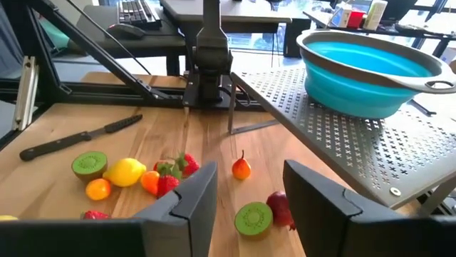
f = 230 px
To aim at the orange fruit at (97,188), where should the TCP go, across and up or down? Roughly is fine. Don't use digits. twenty centimetres left; fourteen centimetres down
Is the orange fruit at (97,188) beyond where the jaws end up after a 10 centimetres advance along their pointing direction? yep
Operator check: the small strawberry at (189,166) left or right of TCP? left
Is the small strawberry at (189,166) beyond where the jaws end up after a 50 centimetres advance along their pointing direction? nope
